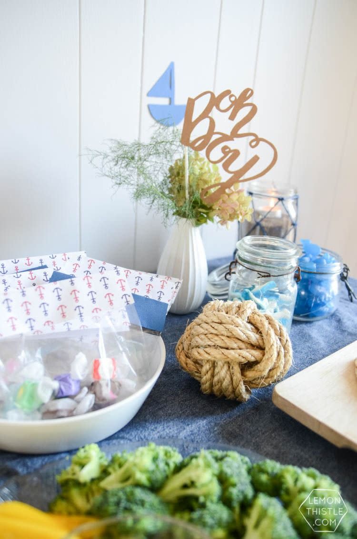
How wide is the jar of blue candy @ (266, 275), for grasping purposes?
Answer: ~10.2 centimetres
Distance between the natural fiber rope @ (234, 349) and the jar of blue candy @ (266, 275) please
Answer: ~18.4 centimetres
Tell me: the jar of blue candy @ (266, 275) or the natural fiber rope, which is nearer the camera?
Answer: the natural fiber rope
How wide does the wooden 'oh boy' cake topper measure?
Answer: ~13.8 centimetres
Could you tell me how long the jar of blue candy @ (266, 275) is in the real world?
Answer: ~14.6 centimetres
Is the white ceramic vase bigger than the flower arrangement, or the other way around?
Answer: the flower arrangement
